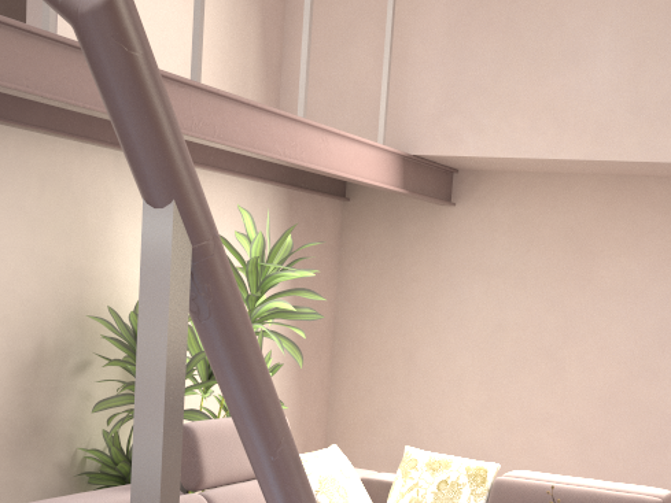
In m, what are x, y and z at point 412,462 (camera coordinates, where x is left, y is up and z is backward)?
(-0.36, -1.00, -5.87)

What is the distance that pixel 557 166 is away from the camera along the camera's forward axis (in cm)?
687

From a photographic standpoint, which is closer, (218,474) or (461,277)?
(218,474)

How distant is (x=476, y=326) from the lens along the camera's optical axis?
7.38m

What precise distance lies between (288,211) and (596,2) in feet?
6.51

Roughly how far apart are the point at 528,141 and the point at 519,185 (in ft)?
2.46

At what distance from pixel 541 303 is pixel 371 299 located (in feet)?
3.54

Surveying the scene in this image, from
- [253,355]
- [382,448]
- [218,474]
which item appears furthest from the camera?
[382,448]

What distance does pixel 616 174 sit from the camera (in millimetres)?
7038

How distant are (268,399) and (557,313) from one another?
6145 mm

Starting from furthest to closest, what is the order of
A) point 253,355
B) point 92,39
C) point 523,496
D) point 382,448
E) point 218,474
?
1. point 382,448
2. point 523,496
3. point 218,474
4. point 253,355
5. point 92,39

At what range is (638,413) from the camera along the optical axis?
692 centimetres

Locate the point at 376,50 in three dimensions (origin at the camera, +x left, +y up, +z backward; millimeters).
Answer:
(-226, 1049, -7023)

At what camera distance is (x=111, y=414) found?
578cm

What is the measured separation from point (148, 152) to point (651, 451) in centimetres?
627

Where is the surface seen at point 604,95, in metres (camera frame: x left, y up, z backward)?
(-1.35, 0.76, -6.45)

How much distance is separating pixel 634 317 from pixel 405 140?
1.60 meters

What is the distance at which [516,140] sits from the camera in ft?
21.8

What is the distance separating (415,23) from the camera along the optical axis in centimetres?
693

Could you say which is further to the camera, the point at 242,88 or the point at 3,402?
the point at 242,88

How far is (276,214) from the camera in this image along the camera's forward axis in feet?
23.3

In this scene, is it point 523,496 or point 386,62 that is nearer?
point 523,496

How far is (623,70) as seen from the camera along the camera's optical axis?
253 inches
